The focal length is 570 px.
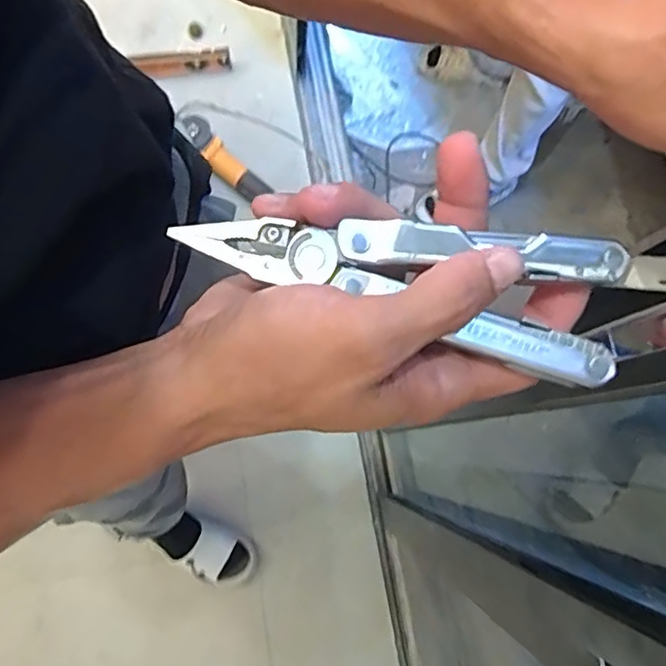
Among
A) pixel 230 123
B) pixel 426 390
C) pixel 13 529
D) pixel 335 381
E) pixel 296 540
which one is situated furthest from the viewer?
pixel 230 123

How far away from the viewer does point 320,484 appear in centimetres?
120.3

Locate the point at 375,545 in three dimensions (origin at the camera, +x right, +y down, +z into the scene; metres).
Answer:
(0.081, 0.439, 1.207)

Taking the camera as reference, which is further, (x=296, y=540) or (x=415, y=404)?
(x=296, y=540)

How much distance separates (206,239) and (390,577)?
1.13 m

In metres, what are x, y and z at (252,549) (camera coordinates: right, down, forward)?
(-0.173, 0.449, 1.189)

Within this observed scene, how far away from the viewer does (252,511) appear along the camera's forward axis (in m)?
1.18

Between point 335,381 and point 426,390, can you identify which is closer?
point 335,381

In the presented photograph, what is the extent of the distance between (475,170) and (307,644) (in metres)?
1.26

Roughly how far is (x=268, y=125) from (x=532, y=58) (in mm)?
1280

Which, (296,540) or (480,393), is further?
(296,540)

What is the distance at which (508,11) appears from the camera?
0.20 m

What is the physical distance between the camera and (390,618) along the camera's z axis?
1.19 metres

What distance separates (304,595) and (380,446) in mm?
373

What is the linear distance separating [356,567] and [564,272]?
110.6cm

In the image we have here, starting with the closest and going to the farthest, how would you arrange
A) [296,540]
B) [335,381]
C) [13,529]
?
1. [335,381]
2. [13,529]
3. [296,540]

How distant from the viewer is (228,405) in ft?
0.61

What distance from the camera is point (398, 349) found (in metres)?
0.17

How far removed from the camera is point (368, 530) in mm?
1205

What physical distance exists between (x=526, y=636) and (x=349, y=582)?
0.80 metres

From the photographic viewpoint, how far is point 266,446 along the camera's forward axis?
1.21 metres

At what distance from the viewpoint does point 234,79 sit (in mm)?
1396

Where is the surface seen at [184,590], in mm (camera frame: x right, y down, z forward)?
(-356, 609, 1343)
